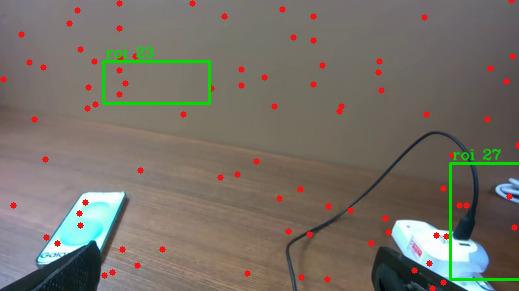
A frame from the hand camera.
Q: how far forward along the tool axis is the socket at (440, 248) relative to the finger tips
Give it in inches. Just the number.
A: 6.4
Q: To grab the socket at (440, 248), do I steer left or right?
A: right
